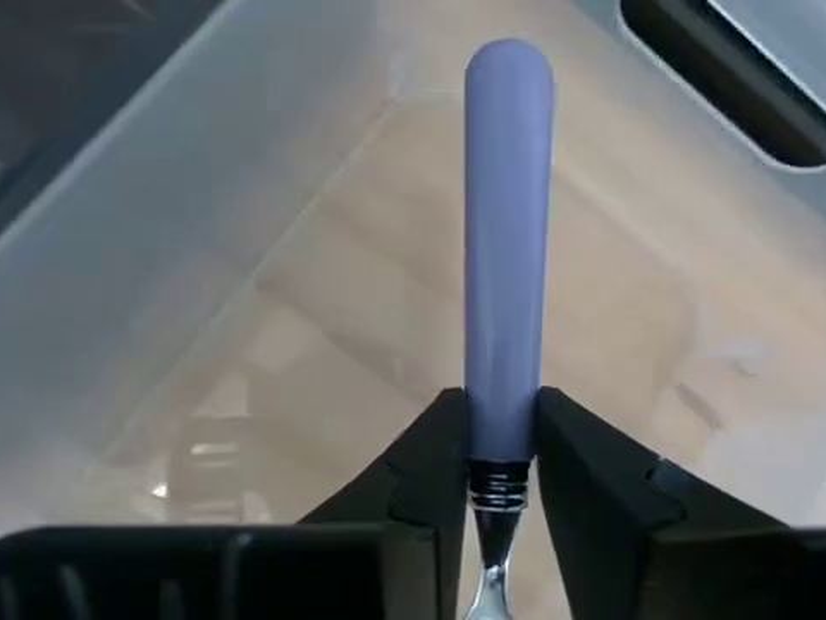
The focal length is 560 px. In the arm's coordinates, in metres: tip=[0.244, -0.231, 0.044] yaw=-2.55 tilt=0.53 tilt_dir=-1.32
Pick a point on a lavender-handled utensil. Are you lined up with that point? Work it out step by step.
Lavender-handled utensil: pixel (506, 243)
Spot straight below the gripper: (510, 408)
Gap right in the picture ≈ -0.004 m
Gap up in the picture ≈ 0.029 m
Picture right, in the arm's axes = (cos(yaw), sin(yaw)) = (cos(-2.55), sin(-2.55)) = (-0.830, -0.558)
Picture up, in the arm's axes = (-sin(yaw), cos(yaw)) = (0.558, -0.830)
Move = gap right * picture right + gap up * picture up = -0.004 * (-0.830, -0.558) + 0.029 * (0.558, -0.830) = (0.020, -0.022) m
New position = tip + move = (0.244, -0.231) + (0.020, -0.022) = (0.264, -0.253) m
Length of the move = sqrt(0.020^2 + (-0.022)^2) = 0.030 m
Lined up (within 0.02 m)? 0.030 >= 0.02, so no
